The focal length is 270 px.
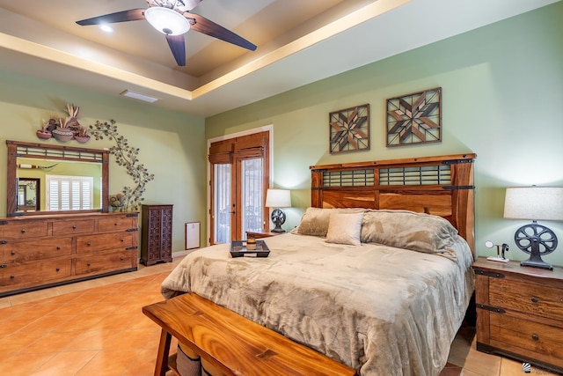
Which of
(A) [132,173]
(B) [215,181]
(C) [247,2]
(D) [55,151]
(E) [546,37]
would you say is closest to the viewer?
(E) [546,37]

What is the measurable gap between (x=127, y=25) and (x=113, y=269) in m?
3.41

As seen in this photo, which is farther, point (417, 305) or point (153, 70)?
point (153, 70)

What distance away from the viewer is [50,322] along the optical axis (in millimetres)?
2615

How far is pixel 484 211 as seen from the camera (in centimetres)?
254

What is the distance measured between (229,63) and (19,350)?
4.14m

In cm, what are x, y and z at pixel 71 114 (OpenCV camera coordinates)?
(-313, -109, 402)

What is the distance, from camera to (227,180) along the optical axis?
5.25m

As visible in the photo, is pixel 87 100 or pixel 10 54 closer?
pixel 10 54

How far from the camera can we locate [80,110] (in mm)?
4156

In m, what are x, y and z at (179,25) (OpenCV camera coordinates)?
(-0.85, -1.35, 2.24)

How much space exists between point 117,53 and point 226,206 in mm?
3007

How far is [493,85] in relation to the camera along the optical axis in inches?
98.8

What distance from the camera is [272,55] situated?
131 inches

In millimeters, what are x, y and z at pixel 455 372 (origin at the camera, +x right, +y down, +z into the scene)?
(1216, 1287, 1886)

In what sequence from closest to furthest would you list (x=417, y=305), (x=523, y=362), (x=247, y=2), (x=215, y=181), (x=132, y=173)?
(x=417, y=305) → (x=523, y=362) → (x=247, y=2) → (x=132, y=173) → (x=215, y=181)

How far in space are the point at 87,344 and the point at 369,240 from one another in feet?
8.52

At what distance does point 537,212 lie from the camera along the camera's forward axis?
200 centimetres

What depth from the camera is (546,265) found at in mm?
2049

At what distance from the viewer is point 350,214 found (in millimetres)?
2729

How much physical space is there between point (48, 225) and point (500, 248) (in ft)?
17.0

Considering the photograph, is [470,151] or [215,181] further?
[215,181]

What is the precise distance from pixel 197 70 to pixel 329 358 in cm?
475
